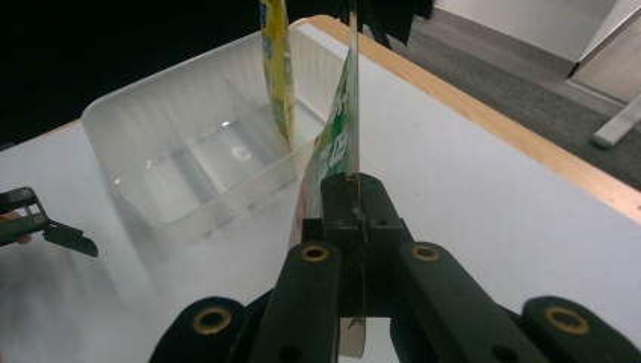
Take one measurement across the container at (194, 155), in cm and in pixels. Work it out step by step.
Real size ≈ 16.5 cm
Edge pixels: (197, 58), (258, 199)
Size in the image = √((258 − 197)² + (199 − 58)²) = 154 px
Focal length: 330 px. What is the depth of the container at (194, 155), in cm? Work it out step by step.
Depth = focal length × real size / size in the image = 330 × 16.5 / 154 = 35.4 cm
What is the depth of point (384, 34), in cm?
139.2
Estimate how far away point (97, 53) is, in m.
1.074
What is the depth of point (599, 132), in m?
1.163
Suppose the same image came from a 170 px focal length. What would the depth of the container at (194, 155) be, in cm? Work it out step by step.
Depth = focal length × real size / size in the image = 170 × 16.5 / 154 = 18.2 cm
